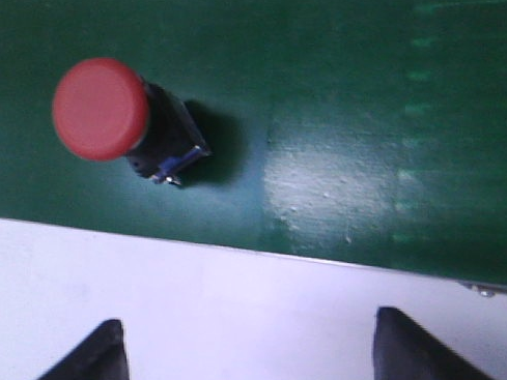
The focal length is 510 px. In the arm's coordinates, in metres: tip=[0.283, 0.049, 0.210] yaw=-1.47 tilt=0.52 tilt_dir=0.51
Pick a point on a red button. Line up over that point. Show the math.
Red button: at (101, 106)
Where the gripper would land: (327, 302)
Offset right in the image ≈ -0.072 m
Offset up in the image ≈ 0.084 m
Image right, in the arm's axes = (cos(yaw), sin(yaw)) = (cos(-1.47), sin(-1.47)) = (0.101, -0.995)
Image up, in the arm's axes = (-sin(yaw), cos(yaw)) = (0.995, 0.101)
Move = offset right × image right + offset up × image up = -0.072 × (0.101, -0.995) + 0.084 × (0.995, 0.101) = (0.076, 0.080) m
Goal = tip + move = (0.283, 0.049) + (0.076, 0.080) = (0.359, 0.129) m
Distance to move = √(0.076² + 0.080²) = 0.110 m
Lined up already (within 0.02 m)? 0.110 ≥ 0.02, so no
